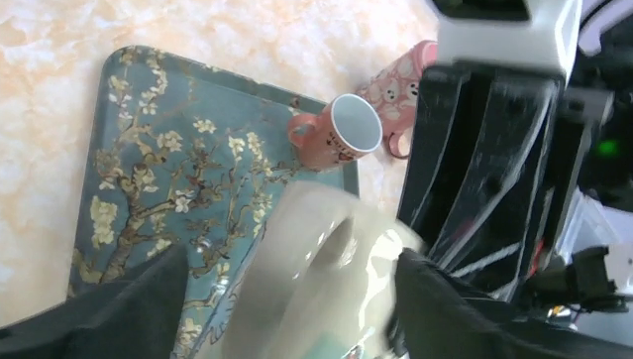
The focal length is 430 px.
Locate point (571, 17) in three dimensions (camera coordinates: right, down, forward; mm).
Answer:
(102, -65, 181)

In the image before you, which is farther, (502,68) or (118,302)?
(502,68)

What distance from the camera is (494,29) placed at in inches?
7.74

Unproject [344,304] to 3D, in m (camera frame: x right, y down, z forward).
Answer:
(0.010, 0.048, 0.163)

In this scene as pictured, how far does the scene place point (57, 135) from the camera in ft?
1.230

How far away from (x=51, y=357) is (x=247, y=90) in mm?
462

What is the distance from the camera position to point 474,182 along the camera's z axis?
186 millimetres

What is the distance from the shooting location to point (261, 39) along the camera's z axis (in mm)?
550

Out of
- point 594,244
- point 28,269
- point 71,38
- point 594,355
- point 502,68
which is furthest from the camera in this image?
point 594,244

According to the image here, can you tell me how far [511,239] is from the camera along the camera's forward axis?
202mm

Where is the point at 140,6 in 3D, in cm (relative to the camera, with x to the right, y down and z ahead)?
(-19.4, -19.0, 46.6)

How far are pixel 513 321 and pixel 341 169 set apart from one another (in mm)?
467

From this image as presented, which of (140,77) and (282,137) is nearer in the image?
(140,77)

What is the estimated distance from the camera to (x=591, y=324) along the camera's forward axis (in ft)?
2.504

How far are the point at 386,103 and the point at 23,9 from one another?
0.414 metres

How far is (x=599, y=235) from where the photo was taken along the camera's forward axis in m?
0.890

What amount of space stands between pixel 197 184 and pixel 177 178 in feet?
0.069

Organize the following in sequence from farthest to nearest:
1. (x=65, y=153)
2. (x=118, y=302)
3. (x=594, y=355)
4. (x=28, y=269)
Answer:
(x=65, y=153) > (x=28, y=269) > (x=118, y=302) > (x=594, y=355)

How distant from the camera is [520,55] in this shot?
195 millimetres

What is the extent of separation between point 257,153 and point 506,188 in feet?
1.105

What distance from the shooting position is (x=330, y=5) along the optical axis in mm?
650

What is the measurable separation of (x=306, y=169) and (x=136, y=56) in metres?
0.224

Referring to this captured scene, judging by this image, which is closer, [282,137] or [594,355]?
[594,355]
